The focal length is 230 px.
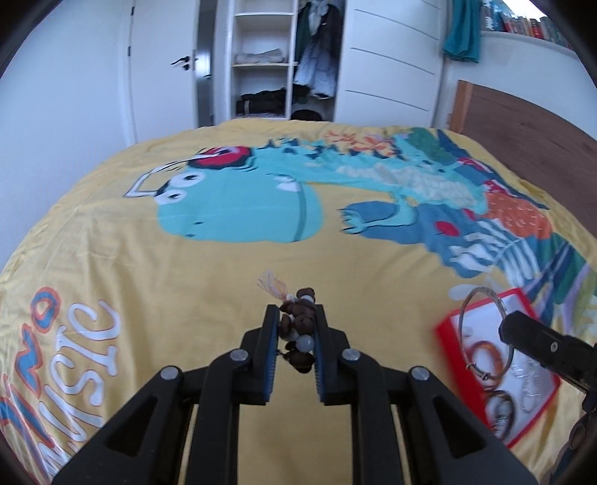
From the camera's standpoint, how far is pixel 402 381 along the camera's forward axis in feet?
0.213

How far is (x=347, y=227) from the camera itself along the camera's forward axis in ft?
1.246

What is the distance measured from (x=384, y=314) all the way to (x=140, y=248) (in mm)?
372

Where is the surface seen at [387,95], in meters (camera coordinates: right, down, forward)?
(0.588, -1.001, 1.134)

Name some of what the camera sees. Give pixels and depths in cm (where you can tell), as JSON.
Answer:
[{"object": "bunched brown bead bracelet", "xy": [299, 327]}, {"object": "yellow bedspread", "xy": [186, 269], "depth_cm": 28.8}, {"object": "white door", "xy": [163, 67]}]

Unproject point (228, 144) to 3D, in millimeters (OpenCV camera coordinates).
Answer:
(-221, -356, 679)

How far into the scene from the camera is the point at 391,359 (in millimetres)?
219

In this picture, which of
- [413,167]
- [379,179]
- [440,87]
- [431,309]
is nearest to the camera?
[431,309]

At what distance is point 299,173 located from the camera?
521mm

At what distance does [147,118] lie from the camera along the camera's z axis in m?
1.413

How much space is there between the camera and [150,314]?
0.234 metres

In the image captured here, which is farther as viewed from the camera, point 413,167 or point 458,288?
point 413,167

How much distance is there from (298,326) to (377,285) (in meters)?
0.220

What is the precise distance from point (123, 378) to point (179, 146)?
31.53 inches

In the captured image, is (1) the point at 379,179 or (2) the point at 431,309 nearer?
(2) the point at 431,309

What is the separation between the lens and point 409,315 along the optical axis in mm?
260

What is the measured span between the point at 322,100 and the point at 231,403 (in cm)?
186.3

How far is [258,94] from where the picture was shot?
1.235 m
